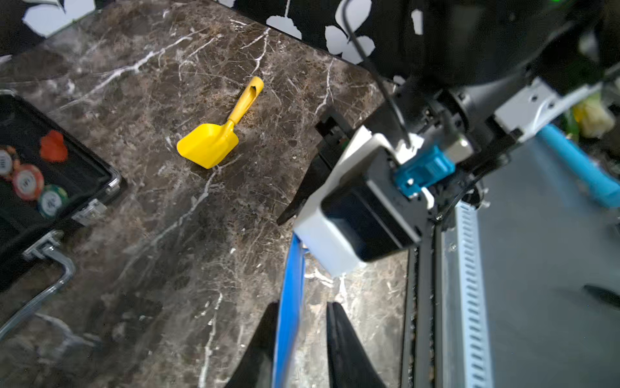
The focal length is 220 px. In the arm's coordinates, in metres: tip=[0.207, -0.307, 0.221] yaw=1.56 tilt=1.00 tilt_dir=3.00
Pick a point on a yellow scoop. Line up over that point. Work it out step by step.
Yellow scoop: pixel (211, 140)
Where the gripper would land: (304, 311)
Error right in the picture ≈ -0.116 m
Error up in the picture ≈ 0.235 m
Picture right, in the arm's axes = (cos(yaw), sin(yaw)) = (cos(1.56), sin(1.56)) = (0.011, 1.000)
Picture up, in the arm's axes = (-sin(yaw), cos(yaw)) = (-1.000, 0.011)
Move = error right · picture right + error up · picture up = -0.116 · (0.011, 1.000) + 0.235 · (-1.000, 0.011) = (-0.236, -0.113) m
Goal = tip + move = (0.207, -0.307) + (-0.236, -0.113) = (-0.029, -0.420) m
Length of the move = √((-0.236)² + (-0.113)²) = 0.262 m
Lined up before moving (within 0.02 m)? 0.262 ≥ 0.02, so no
